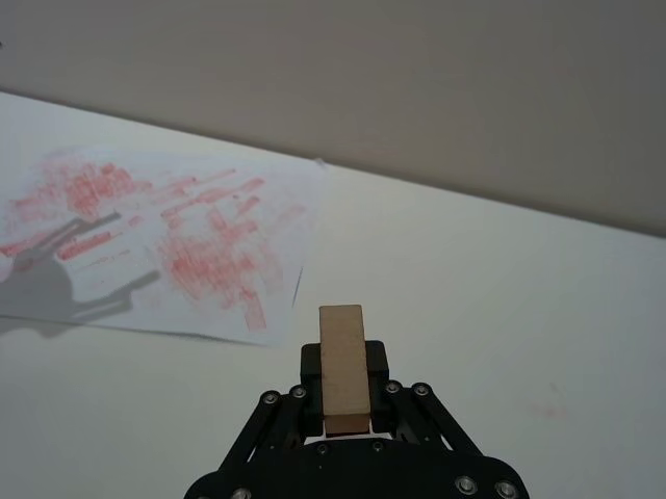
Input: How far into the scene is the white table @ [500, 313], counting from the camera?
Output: About 27.8 centimeters
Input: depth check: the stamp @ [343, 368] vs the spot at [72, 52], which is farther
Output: The spot at [72, 52]
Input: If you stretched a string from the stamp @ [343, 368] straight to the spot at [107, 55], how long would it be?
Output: About 41.9 centimeters
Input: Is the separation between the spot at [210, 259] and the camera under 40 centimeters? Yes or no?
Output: Yes
